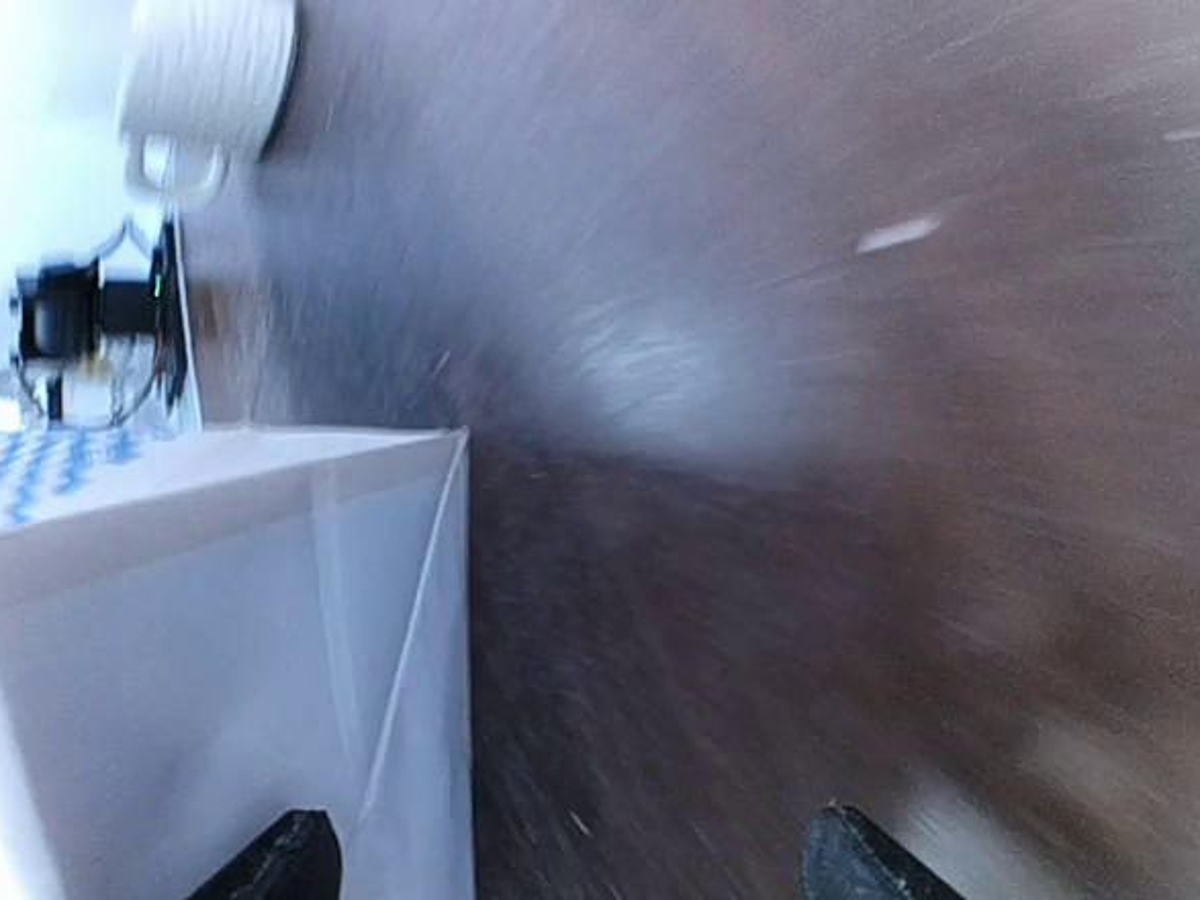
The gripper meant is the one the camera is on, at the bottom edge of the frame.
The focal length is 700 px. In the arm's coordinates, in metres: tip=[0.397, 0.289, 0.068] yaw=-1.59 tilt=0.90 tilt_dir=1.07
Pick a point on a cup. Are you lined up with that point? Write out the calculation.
Cup: pixel (209, 66)
Going straight down, the gripper lands at: (757, 755)
Offset right in the image ≈ -0.254 m
Offset up in the image ≈ 0.257 m
Image right, in the arm's axes = (cos(yaw), sin(yaw)) = (cos(-1.59), sin(-1.59)) = (-0.019, -1.000)
Image up, in the arm's axes = (-sin(yaw), cos(yaw)) = (1.000, -0.019)
Move = offset right × image right + offset up × image up = -0.254 × (-0.019, -1.000) + 0.257 × (1.000, -0.019) = (0.262, 0.249) m
Target = tip + move = (0.397, 0.289) + (0.262, 0.249) = (0.659, 0.538) m
Distance to move = √(0.262² + 0.249²) = 0.361 m
Lined up (within 0.02 m)? 0.361 ≥ 0.02, so no
